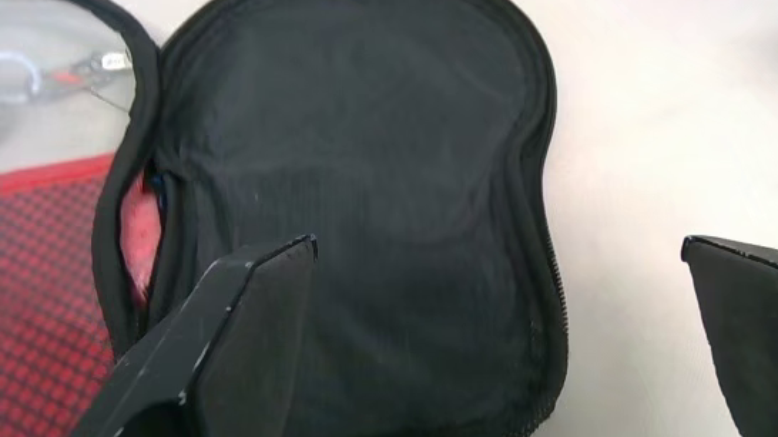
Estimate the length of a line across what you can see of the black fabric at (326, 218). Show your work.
Real size ≈ 12.2 cm
Endpoints: (164, 226), (544, 208)
Size in pixels = √((544 - 164)² + (226 - 208)²) = 380 px
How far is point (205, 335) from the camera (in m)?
0.064
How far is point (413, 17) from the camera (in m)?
0.282
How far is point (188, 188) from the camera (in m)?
0.191
